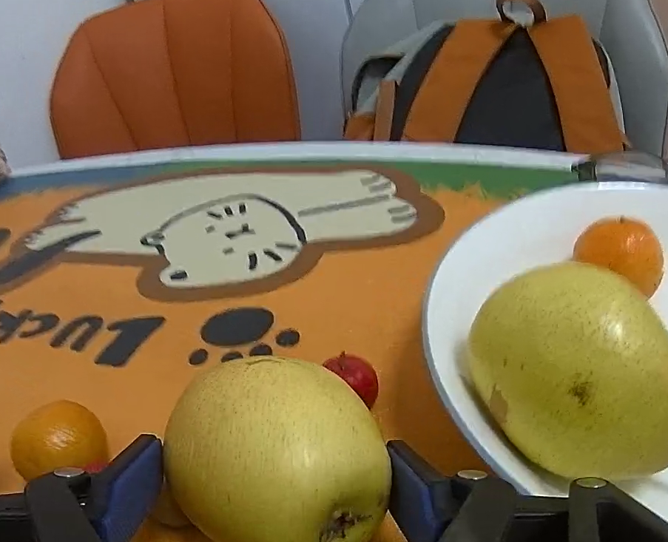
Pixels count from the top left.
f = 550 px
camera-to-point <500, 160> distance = 0.388 m
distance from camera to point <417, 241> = 0.311 m
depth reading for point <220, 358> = 0.251 m
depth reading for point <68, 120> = 0.934 m
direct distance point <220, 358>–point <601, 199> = 0.200 m
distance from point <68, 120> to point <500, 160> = 0.852 m
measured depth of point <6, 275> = 0.366 m
